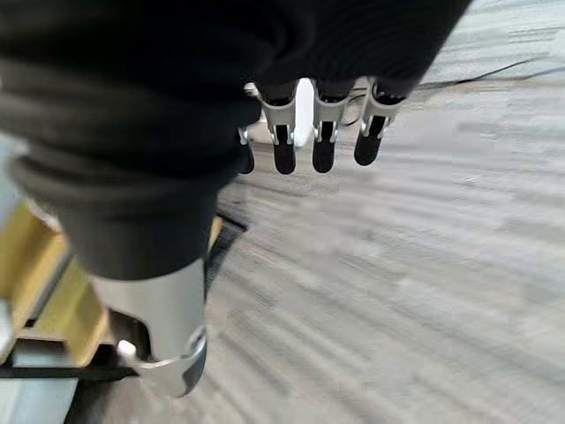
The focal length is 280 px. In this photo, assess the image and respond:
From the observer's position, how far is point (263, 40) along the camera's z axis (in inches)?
2.12

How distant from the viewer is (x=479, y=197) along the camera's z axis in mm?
600

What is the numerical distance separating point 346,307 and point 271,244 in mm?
313

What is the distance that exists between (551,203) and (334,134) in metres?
0.618

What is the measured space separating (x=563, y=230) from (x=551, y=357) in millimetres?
225

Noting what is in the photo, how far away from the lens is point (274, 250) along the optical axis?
859 mm

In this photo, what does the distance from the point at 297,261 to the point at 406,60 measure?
74.0cm

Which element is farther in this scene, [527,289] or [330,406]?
[330,406]

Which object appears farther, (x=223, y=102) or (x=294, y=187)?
(x=294, y=187)

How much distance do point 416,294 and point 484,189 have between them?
0.273 metres

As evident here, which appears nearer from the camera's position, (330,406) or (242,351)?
(330,406)

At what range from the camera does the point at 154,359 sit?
6.9 cm

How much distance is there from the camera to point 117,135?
0.046 m

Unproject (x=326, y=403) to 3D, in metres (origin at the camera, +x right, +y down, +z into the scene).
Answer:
(0.118, 0.387, 0.598)

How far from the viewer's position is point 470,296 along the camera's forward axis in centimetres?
53.6

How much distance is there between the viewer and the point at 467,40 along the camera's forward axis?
77.1 cm

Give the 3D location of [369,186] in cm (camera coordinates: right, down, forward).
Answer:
(26.8, -10.4, 75.9)

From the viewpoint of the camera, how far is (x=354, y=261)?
27.40 inches

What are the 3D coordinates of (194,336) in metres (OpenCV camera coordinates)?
(-0.021, 0.030, 0.073)

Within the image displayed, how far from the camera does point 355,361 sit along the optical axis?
600mm

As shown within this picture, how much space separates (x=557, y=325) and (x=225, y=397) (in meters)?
0.731

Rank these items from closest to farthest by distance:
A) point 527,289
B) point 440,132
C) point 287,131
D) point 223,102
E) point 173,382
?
point 223,102
point 173,382
point 287,131
point 527,289
point 440,132

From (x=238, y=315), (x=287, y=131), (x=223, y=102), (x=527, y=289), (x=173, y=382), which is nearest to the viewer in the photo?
(x=223, y=102)
